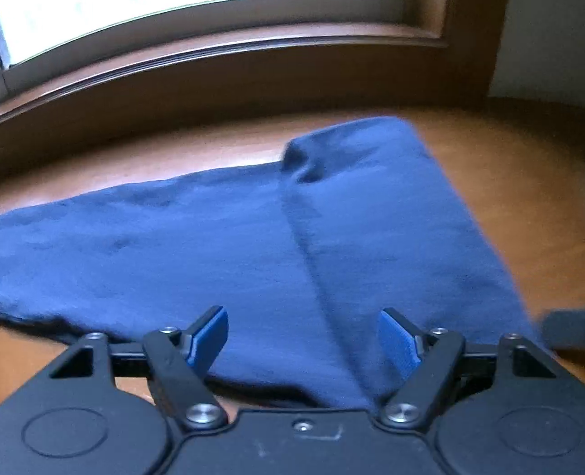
Which has the larger distance to the camera, the point at (91, 12) or the point at (535, 452)? The point at (91, 12).
Which has the larger distance to the camera, the point at (122, 283) or the point at (72, 165)? The point at (72, 165).
Which has the larger distance to the camera, the point at (480, 49) or the point at (91, 318)? The point at (480, 49).
Between the point at (72, 165) and the point at (91, 12), how far is it? 26.3 cm.
how far away is the point at (535, 452) from the point at (115, 123) 45.8 cm.
